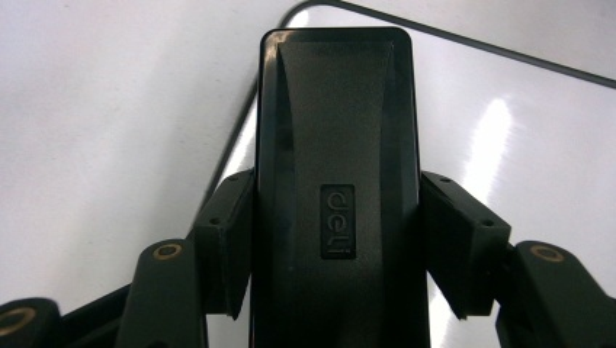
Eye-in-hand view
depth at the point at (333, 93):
8.6 centimeters.
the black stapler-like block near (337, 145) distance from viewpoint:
8.4 centimeters.
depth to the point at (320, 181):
8.2 centimeters.
